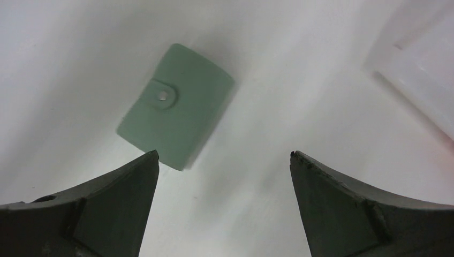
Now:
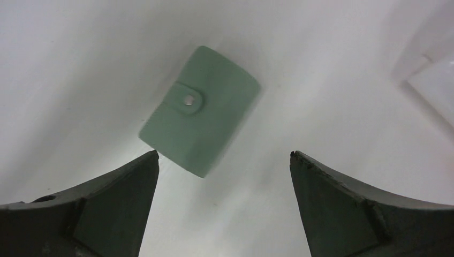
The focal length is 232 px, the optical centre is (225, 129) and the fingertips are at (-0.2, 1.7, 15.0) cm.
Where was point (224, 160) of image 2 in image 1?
[204, 154]
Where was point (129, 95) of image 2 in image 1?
[108, 94]
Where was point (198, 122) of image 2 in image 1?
[173, 117]
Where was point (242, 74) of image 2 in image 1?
[216, 70]
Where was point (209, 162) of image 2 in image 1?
[186, 155]
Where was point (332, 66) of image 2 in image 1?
[306, 59]
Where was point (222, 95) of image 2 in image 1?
[196, 90]
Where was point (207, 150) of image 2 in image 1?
[184, 144]
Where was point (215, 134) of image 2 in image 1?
[190, 127]
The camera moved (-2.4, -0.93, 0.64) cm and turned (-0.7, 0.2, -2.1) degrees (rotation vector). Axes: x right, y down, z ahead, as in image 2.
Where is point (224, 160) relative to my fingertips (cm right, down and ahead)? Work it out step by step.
In image 1: (204, 154)
Lens distortion: small
Corrected for the turn = (204, 154) rotated by (0.7, -0.2, 2.1) degrees = (202, 150)
Disparity in x = 202 - 224 = -22 px
Pixels from centre = 202 - 225 = -23 px
Depth = (focal length * move right - pixels from centre * move ahead) / disparity = (232 * (-2.4) - (-23) * 0.64) / (-22) = (-556.8 - (-14.72)) / (-22) = -542.08 / (-22) = 24.6 cm
Right of the camera = (x - centre x) * depth / focal length = (224 - 225) * 24.6 / 232 = -0.1 cm
Down from the camera = (y - centre y) * depth / focal length = (160 - 129) * 24.6 / 232 = 3.3 cm
Offset = (right, down, depth) - fingertips = (-0.1, 3.3, 24.6) - (-0.2, 1.7, 15.0) = (0.1, 1.6, 9.6) cm
If I closed now, would that point be between the fingertips? no
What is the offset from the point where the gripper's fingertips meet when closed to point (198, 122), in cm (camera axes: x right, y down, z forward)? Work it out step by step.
In image 1: (173, 117)
Lens distortion: small
Corrected for the turn = (173, 117) rotated by (0.7, -0.2, 2.1) degrees = (173, 112)
Disparity in x = 173 - 198 = -25 px
Pixels from centre = 173 - 225 = -52 px
Depth = (focal length * move right - pixels from centre * move ahead) / disparity = (232 * (-2.4) - (-52) * 0.64) / (-25) = (-556.8 - (-33.28)) / (-25) = -523.52 / (-25) = 20.9 cm
Right of the camera = (x - centre x) * depth / focal length = (198 - 225) * 20.9 / 232 = -2.4 cm
Down from the camera = (y - centre y) * depth / focal length = (122 - 129) * 20.9 / 232 = -0.6 cm
Offset = (right, down, depth) - fingertips = (-2.4, -0.6, 20.9) - (-0.2, 1.7, 15.0) = (-2.2, -2.3, 5.9) cm
If I closed now, would that point be between the fingertips? no
